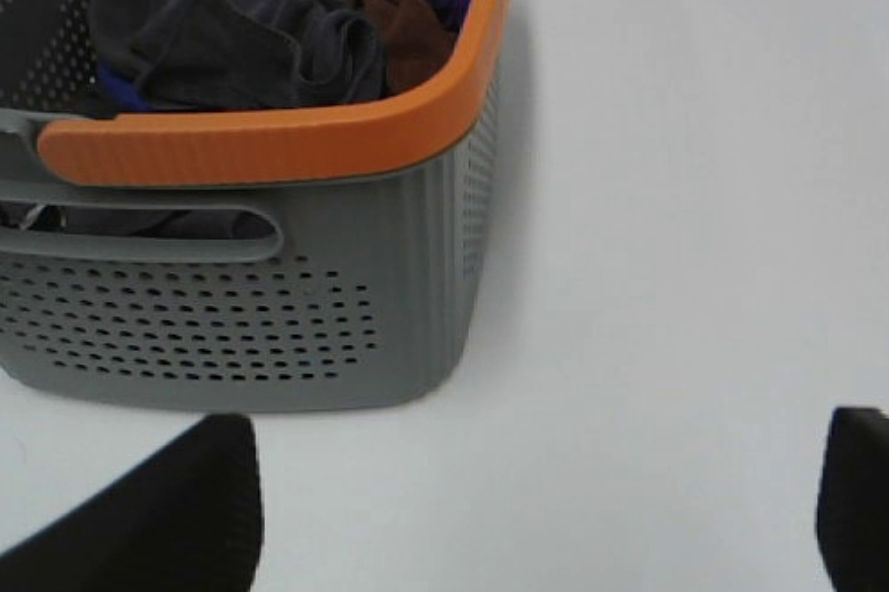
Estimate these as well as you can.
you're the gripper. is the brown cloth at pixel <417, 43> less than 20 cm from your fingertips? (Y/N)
N
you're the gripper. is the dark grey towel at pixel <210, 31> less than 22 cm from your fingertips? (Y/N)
N
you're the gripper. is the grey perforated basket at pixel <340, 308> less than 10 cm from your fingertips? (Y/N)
N
